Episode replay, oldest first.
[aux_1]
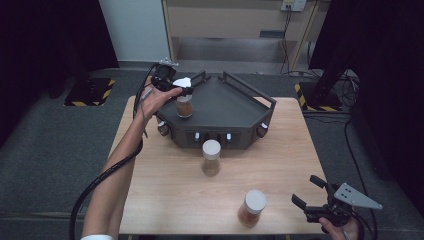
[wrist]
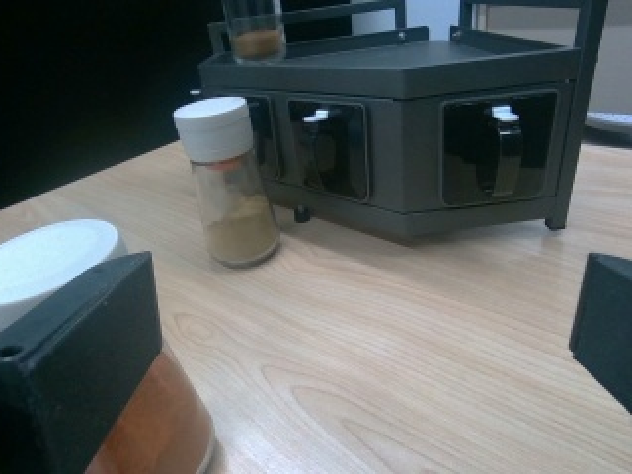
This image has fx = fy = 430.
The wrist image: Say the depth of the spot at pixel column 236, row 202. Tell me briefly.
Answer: Roughly 36.7cm from the viewpoint.
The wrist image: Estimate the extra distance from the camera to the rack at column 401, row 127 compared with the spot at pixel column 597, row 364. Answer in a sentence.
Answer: It's 23.6cm deeper.
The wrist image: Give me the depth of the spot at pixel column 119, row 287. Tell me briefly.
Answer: Somewhere near 8.0cm.
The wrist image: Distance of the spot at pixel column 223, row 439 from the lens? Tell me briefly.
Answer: Roughly 24.5cm.
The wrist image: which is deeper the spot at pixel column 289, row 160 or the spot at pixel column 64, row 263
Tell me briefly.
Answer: The spot at pixel column 289, row 160, by depth.
